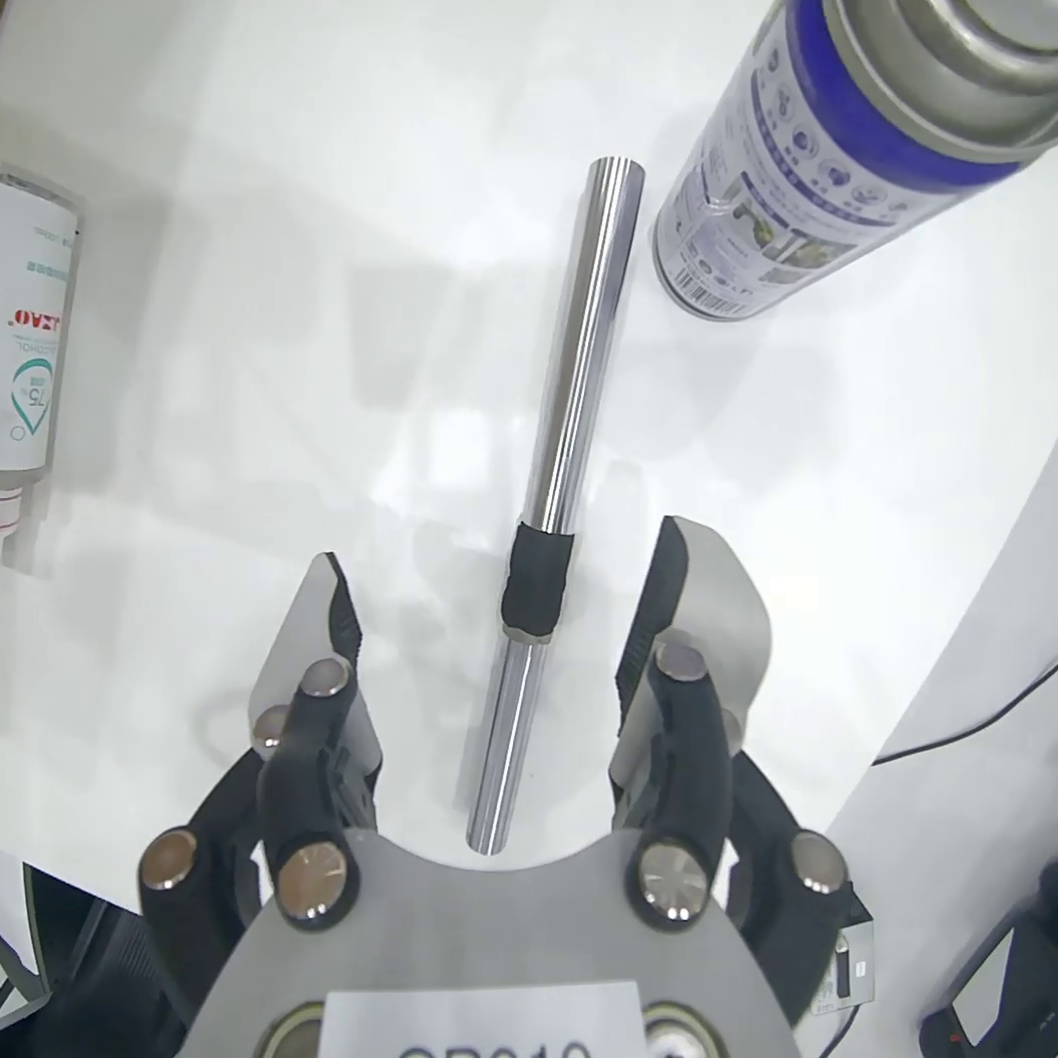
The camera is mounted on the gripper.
width of the metal rod in scene: 16 mm.
greater camera distance (the metal rod, the spray can): The metal rod.
the spray can seen at (851, 161) ↔ the metal rod seen at (580, 371) distance: 82 mm.
the metal rod real-world length: 229 mm.
